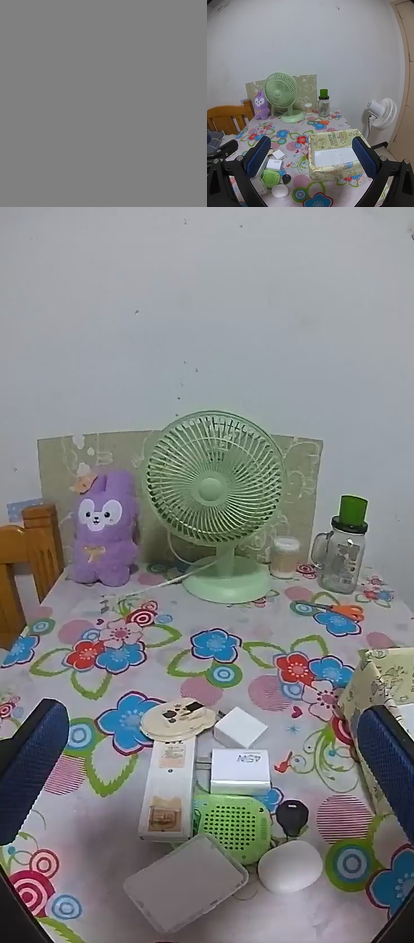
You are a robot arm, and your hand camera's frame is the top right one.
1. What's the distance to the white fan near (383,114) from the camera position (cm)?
Looks like 61.1 centimeters.
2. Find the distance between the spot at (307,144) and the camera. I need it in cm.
It's about 42.2 centimeters away.
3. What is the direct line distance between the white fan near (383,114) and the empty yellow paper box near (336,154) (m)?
Around 0.563 meters, point to point.
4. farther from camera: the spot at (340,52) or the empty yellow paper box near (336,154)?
The spot at (340,52) lies farther out.
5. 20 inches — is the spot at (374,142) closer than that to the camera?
No
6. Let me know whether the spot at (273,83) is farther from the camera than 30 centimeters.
Yes
